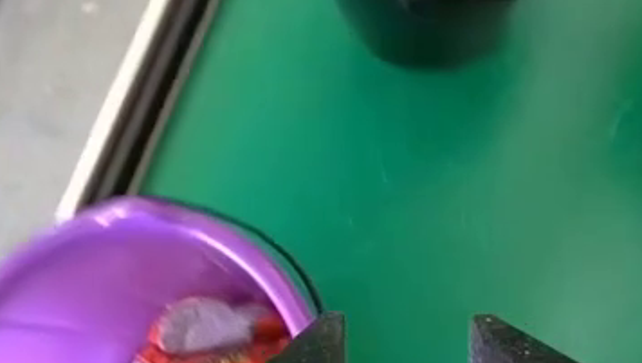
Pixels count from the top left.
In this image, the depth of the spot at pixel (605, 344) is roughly 12 in.
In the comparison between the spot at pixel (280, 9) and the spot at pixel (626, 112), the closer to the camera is the spot at pixel (626, 112).
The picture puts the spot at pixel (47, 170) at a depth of 54 in.
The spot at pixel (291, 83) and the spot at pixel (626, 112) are 8 in apart.
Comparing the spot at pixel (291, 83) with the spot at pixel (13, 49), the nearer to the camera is the spot at pixel (291, 83).
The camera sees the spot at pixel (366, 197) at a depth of 14 in.
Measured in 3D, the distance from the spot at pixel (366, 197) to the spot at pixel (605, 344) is 6 in.
